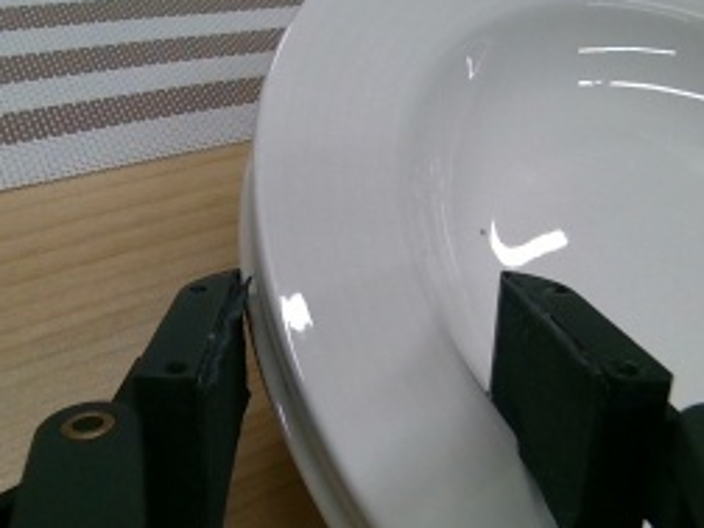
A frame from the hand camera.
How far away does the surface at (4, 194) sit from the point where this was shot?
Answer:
~141 mm
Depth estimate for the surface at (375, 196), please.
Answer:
~98 mm
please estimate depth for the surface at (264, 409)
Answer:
~122 mm
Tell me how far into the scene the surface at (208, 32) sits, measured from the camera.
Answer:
~200 mm
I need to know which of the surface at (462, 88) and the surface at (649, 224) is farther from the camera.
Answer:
the surface at (649, 224)
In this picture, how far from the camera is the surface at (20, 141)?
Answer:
~151 mm
